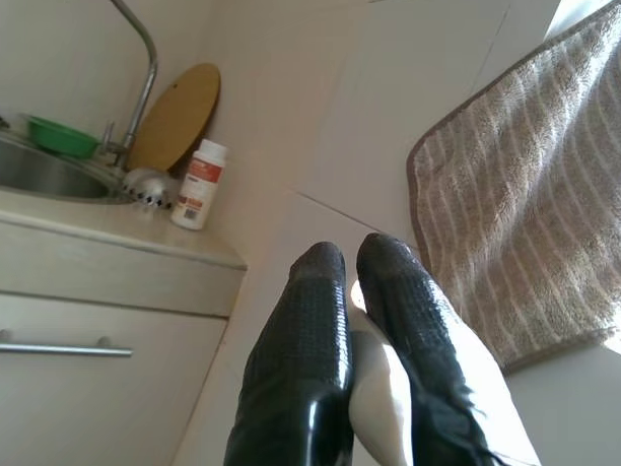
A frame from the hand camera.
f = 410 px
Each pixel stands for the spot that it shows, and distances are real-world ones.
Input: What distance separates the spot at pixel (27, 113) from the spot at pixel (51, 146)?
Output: 116 mm
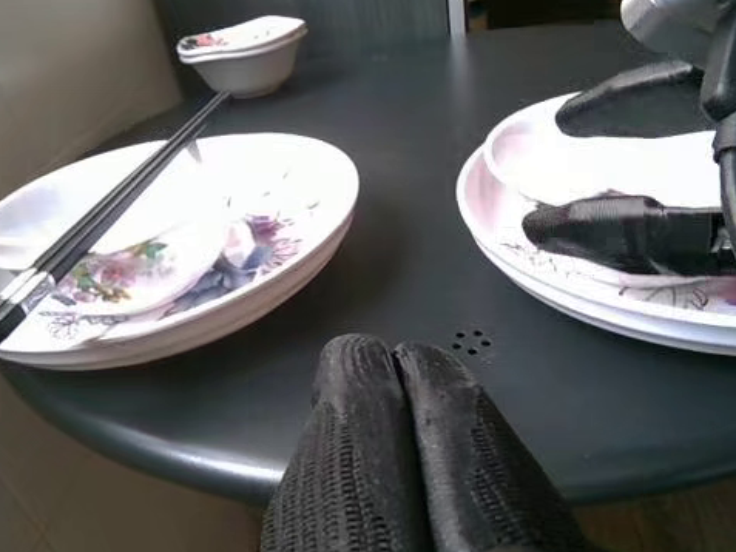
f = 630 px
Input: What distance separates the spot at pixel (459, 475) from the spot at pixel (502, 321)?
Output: 202 mm
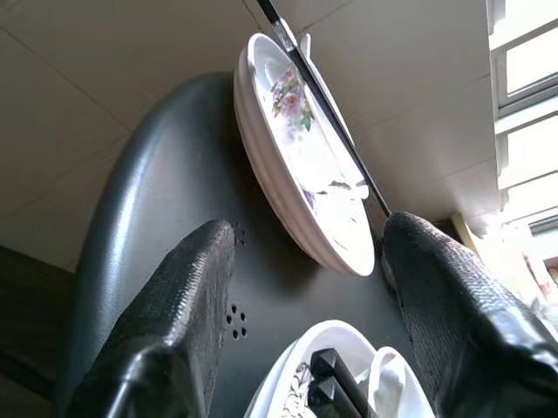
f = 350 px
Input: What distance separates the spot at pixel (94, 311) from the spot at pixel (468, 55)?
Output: 519 mm
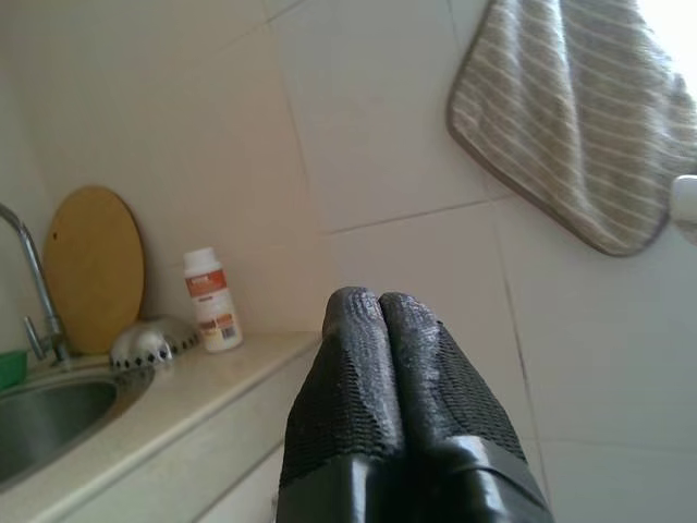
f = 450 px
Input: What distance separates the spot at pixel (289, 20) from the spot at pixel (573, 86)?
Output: 302 mm
